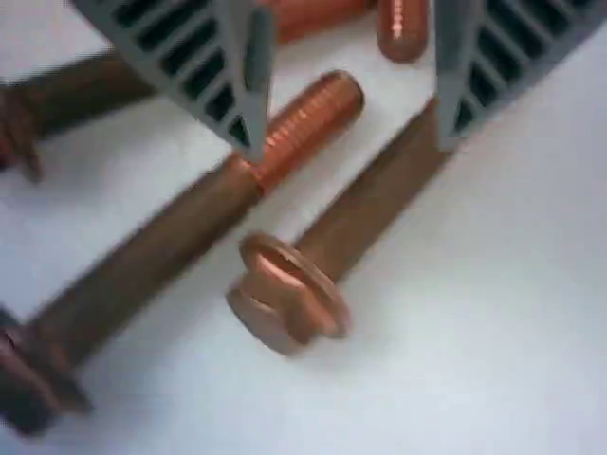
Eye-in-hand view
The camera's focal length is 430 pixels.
Operator: The spot at pixel (75, 425): less than 40 cm from camera? (yes/no)
Robot: yes
